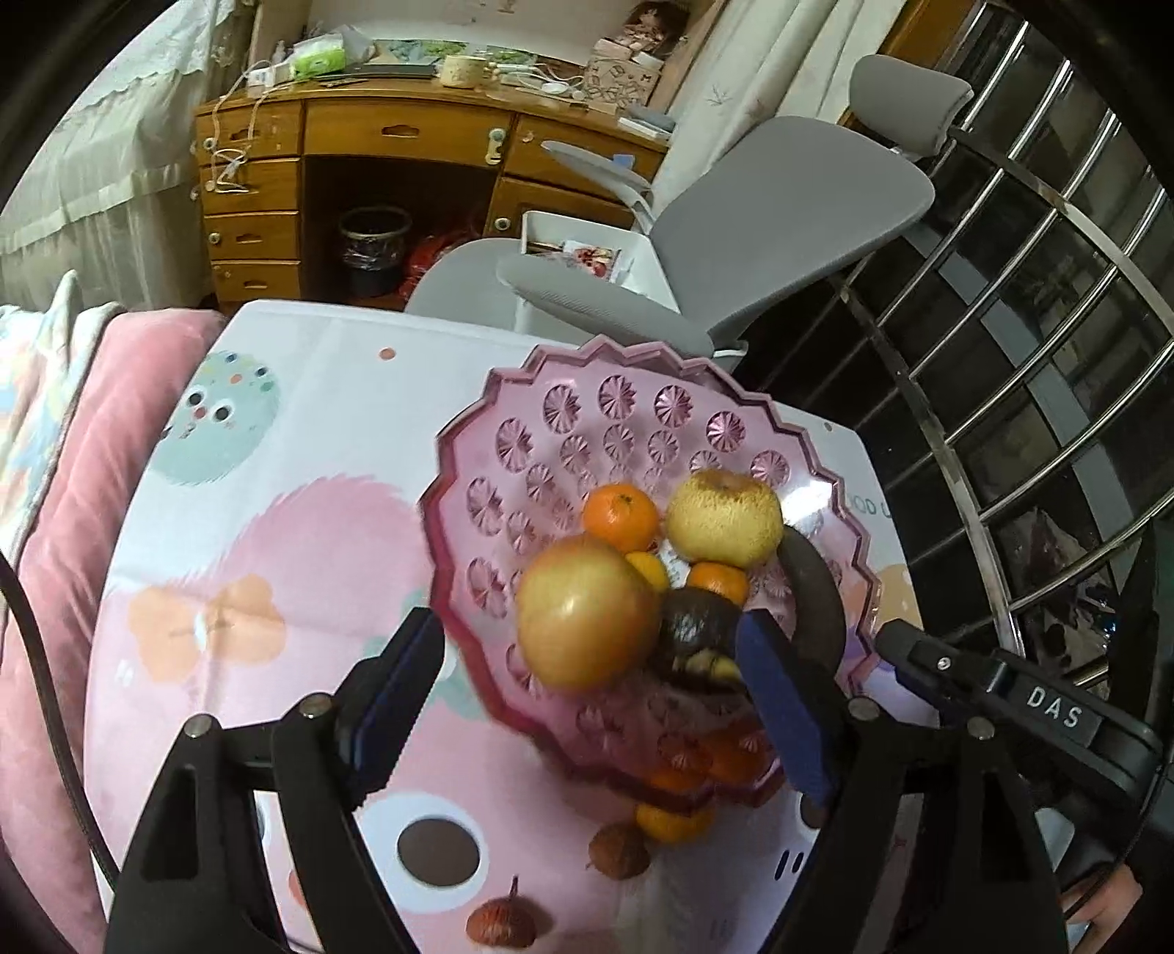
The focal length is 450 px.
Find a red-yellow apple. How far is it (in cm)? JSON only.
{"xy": [587, 613], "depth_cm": 16.1}
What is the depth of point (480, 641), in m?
0.167
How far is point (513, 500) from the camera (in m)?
0.242
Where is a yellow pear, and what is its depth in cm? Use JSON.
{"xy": [723, 518], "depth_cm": 24.1}
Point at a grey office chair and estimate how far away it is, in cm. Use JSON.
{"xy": [770, 199], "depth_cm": 50.3}
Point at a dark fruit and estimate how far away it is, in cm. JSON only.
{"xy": [693, 624], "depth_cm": 20.7}
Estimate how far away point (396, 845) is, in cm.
15.7
